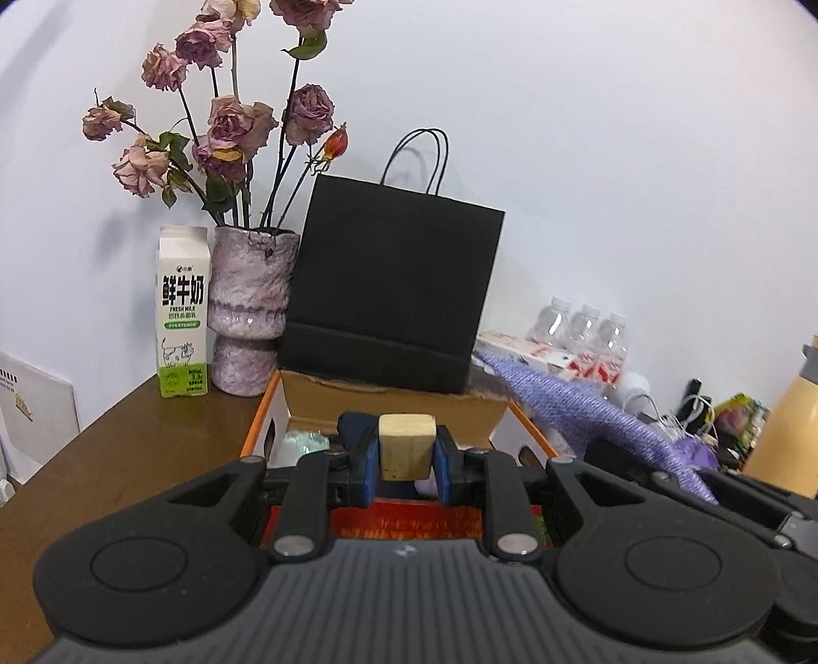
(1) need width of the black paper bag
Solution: 0.250 m
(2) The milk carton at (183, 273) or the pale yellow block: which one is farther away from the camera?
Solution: the milk carton
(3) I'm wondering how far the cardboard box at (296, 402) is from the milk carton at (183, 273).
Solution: 0.229 m
